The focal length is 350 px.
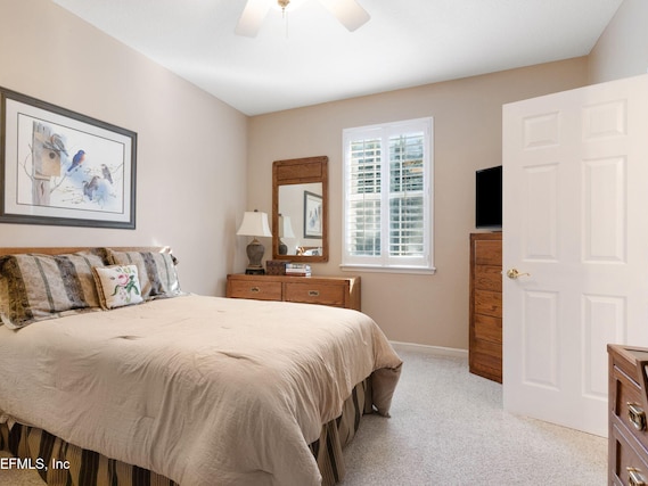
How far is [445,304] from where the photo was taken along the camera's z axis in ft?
11.9

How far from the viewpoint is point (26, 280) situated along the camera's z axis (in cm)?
185

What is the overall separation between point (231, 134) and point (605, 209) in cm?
360

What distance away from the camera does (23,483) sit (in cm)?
155

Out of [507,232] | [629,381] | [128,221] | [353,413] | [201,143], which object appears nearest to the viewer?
[629,381]

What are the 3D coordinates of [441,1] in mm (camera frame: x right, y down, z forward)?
(782, -1618, 2408)

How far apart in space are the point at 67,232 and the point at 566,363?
337 cm

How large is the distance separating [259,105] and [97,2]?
199 centimetres

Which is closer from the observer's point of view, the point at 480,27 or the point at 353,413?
the point at 353,413

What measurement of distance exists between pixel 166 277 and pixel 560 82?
3807 mm

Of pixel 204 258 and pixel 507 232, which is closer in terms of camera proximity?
pixel 507 232

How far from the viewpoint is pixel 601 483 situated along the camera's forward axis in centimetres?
169

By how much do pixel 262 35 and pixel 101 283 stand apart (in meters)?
2.17

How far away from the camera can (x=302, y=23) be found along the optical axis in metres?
2.61

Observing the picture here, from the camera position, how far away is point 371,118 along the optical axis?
393 cm

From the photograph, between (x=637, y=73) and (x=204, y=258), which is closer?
(x=637, y=73)

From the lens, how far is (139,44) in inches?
112

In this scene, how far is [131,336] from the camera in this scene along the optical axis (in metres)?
1.54

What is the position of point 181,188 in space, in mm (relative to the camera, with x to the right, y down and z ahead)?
(-1403, -538, 3419)

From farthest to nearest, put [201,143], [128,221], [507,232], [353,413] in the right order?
1. [201,143]
2. [128,221]
3. [507,232]
4. [353,413]

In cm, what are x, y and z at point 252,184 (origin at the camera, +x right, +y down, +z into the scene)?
(-92, -74, 448)

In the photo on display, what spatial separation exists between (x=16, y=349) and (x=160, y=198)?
5.89 ft

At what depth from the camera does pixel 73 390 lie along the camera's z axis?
1453mm
